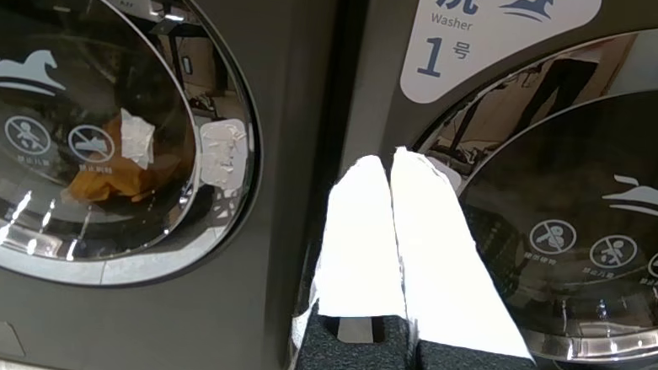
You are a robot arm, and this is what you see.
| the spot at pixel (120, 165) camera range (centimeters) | 69.4 |
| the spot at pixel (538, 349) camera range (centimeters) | 75.5 |
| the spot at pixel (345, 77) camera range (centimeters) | 60.5 |
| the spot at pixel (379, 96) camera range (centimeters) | 56.6 |
